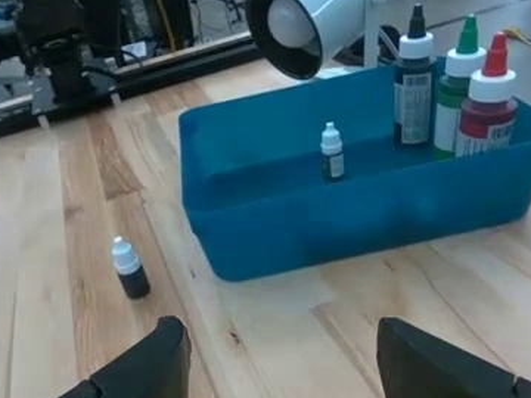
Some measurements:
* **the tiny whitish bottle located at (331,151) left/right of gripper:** right
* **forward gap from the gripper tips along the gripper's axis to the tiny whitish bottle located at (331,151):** 12.8 inches
